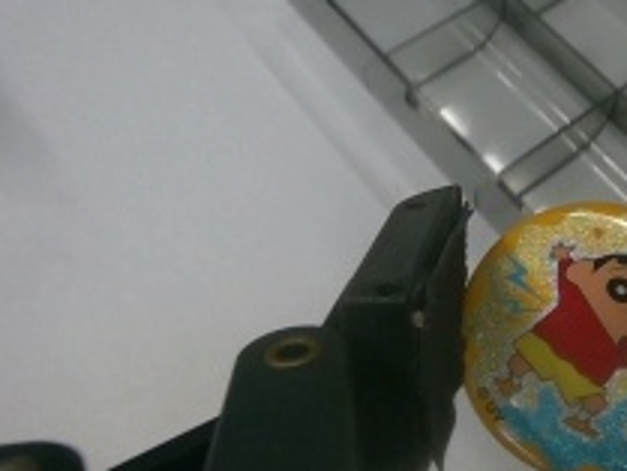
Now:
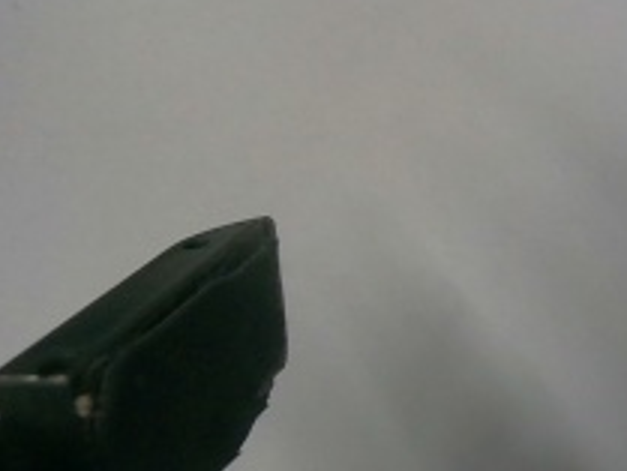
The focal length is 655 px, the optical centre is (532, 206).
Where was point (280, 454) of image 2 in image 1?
out of view
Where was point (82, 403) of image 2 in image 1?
on the gripper
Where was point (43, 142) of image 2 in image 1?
out of view
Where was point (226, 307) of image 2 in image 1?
on the gripper
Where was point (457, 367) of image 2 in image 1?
out of view
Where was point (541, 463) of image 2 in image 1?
out of view
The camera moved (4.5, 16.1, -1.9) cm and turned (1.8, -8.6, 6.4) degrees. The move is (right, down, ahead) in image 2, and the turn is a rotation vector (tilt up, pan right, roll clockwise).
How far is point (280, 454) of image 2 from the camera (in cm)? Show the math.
In image 1: out of view, so can't triangulate
Depth by eye ≈ 13.0 cm
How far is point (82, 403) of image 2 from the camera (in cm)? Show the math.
In image 1: it moves with the camera, so can't triangulate
Depth by eye ≈ 5.5 cm
